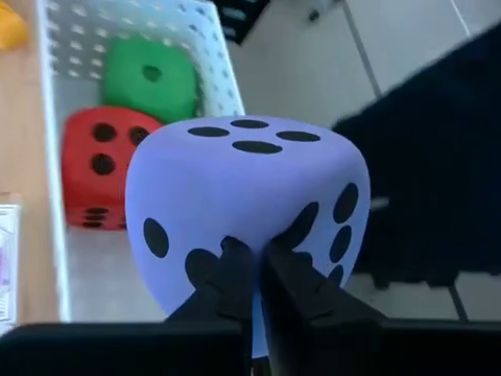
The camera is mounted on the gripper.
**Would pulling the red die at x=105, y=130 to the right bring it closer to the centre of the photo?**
yes

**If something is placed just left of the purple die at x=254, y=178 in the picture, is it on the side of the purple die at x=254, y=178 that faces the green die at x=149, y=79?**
yes

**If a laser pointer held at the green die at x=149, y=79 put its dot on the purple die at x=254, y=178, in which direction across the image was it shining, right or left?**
right

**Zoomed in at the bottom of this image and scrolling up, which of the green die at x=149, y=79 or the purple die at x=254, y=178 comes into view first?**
the purple die

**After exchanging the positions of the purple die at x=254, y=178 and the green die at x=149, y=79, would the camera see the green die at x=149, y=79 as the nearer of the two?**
yes

